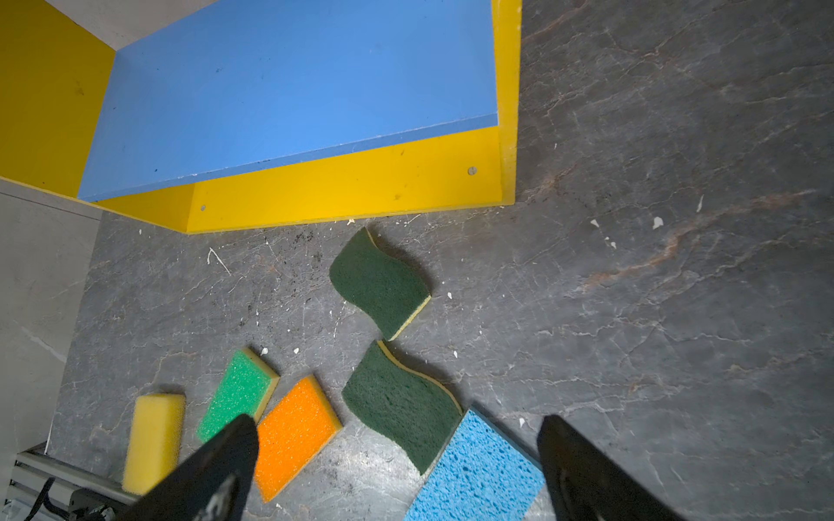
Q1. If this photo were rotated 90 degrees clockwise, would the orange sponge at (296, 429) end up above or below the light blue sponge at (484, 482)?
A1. Above

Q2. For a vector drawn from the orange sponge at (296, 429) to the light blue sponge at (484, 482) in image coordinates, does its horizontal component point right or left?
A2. Right

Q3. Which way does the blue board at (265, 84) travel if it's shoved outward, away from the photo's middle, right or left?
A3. Left

